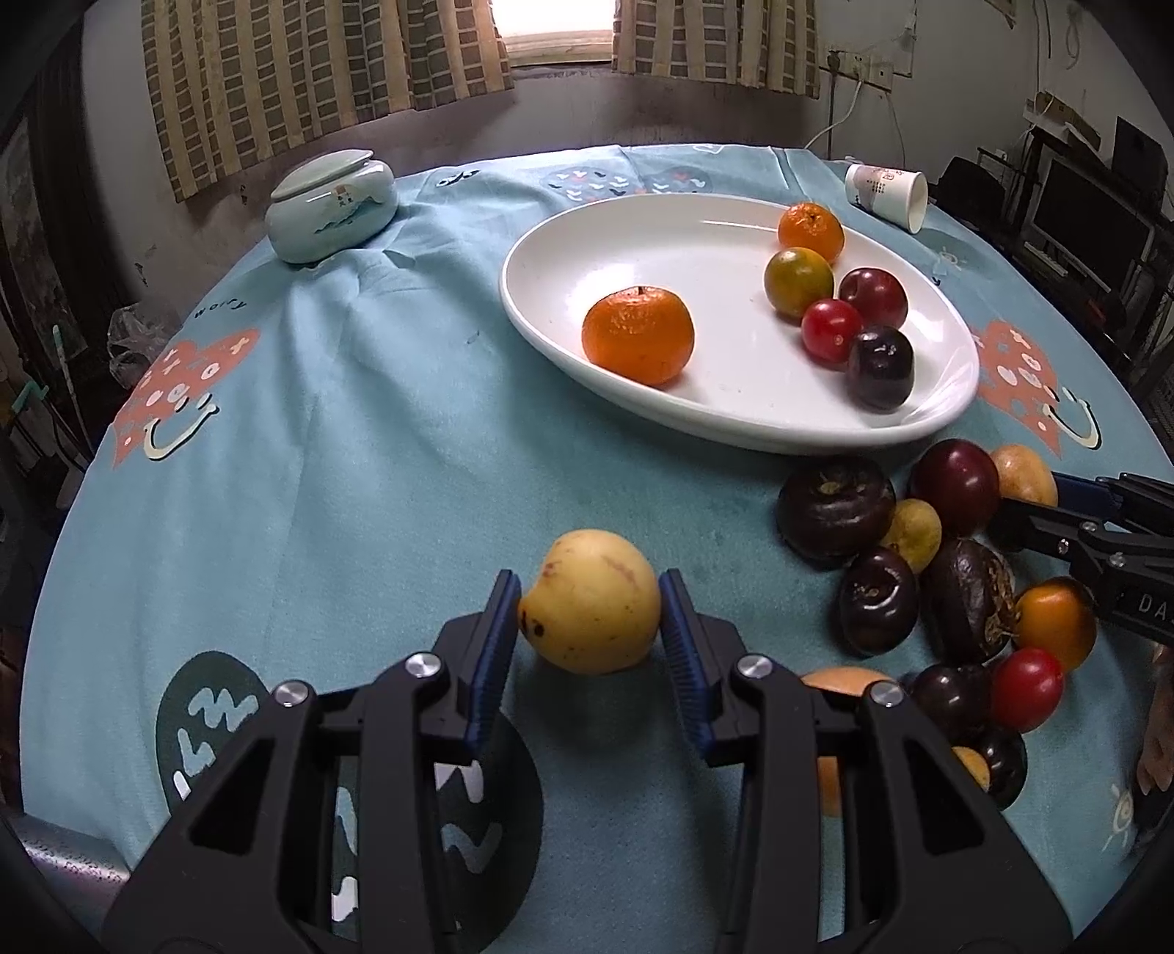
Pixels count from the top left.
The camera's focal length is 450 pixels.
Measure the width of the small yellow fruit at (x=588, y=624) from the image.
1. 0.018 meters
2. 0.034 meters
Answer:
2.
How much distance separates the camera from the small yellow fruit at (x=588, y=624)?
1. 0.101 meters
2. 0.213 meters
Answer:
1.
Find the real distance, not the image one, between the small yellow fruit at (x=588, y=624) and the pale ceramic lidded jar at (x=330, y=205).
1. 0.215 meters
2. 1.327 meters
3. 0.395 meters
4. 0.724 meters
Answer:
3.
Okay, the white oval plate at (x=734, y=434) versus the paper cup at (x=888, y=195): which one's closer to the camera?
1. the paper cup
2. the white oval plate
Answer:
2.
